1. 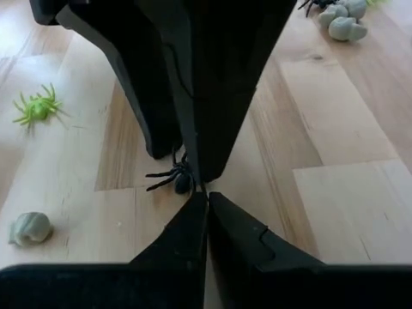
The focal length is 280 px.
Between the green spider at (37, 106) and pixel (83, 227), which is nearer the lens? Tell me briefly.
Should be pixel (83, 227).

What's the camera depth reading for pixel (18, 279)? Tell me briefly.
The camera is 3.3 cm from pixel (18, 279).

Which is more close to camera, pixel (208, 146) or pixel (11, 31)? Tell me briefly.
That would be pixel (208, 146).

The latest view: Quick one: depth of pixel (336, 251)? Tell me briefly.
Somewhere near 9.9 cm.

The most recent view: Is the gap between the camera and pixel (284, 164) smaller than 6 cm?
nope

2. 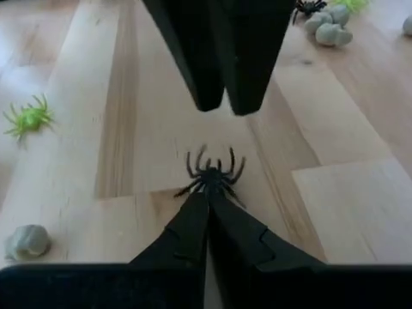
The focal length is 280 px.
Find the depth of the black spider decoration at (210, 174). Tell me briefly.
That's 12.3 cm.

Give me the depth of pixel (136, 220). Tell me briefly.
Estimated at 11.1 cm.

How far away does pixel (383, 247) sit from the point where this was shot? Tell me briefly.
9.9 cm or so.

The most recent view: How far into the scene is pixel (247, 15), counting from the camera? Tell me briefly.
It's about 8.5 cm away.

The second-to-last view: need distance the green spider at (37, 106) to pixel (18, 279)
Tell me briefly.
Around 15.2 cm, point to point.

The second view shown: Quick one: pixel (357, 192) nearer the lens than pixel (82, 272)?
nope

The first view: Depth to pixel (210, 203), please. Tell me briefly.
Maybe 9.6 cm.

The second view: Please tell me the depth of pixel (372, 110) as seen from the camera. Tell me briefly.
Close to 14.1 cm.

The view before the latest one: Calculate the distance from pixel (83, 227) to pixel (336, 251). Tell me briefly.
The distance is about 9.7 cm.

